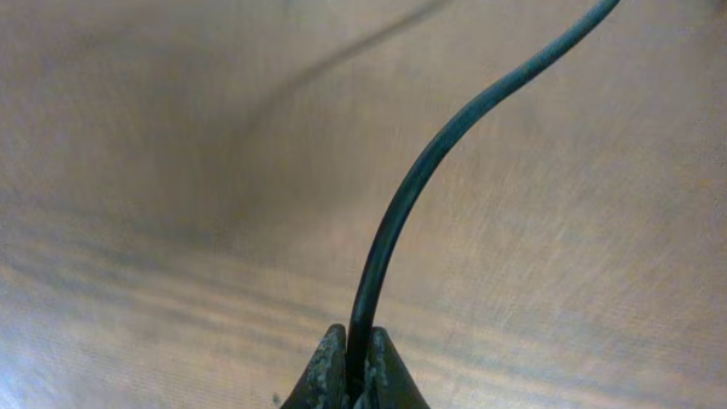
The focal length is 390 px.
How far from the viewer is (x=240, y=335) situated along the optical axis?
0.209m

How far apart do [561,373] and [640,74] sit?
7.53 inches

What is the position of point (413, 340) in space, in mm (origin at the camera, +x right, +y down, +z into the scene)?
(26, 72, 207)

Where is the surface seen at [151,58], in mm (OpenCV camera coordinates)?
(-141, -97, 258)

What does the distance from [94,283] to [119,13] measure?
185 mm

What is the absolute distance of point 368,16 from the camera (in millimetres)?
264

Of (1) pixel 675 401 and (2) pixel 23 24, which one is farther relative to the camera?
(2) pixel 23 24

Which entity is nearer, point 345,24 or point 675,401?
point 675,401

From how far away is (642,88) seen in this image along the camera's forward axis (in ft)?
0.805

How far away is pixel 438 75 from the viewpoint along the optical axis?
250mm

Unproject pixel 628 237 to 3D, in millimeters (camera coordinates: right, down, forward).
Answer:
(149, 19, 220)

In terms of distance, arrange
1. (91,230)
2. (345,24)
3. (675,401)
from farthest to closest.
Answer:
(345,24), (91,230), (675,401)

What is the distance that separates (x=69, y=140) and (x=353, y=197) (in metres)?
0.182

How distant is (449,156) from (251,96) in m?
0.130

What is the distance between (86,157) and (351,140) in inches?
6.44

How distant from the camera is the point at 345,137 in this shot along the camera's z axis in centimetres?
24.0

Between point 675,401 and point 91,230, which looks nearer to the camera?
point 675,401

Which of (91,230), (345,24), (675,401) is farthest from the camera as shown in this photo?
(345,24)

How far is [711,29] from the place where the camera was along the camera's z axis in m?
0.256

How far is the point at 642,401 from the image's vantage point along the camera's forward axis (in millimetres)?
197

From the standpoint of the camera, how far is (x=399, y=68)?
25.2 centimetres

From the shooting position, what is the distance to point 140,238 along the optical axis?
0.736 ft

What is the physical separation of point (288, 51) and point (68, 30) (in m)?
0.155
